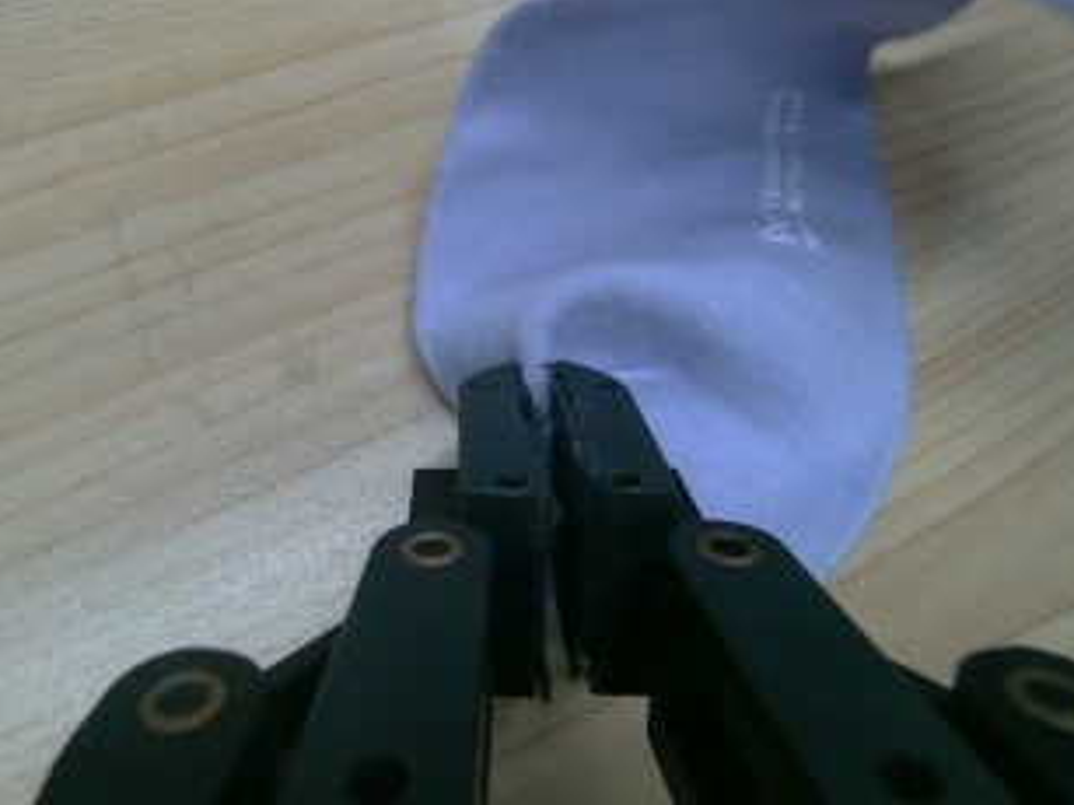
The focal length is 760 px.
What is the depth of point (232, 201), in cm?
13.1
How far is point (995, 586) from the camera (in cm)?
11.4
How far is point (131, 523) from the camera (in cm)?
10.9
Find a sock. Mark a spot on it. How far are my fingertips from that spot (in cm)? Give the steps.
Where the fingertips would meet: at (523, 435), depth ≈ 11.4 cm
Sock: at (655, 239), depth ≈ 11.1 cm
Forward = object depth - fingertip depth = 11.1 - 11.4 = -0.3 cm
Right of the fingertips ≈ 1.9 cm
Down from the fingertips ≈ -2.9 cm
Total distance = √(forward² + right² + down²) = √((-0.3)² + 1.9² + (-2.9)²) = 3.5 cm
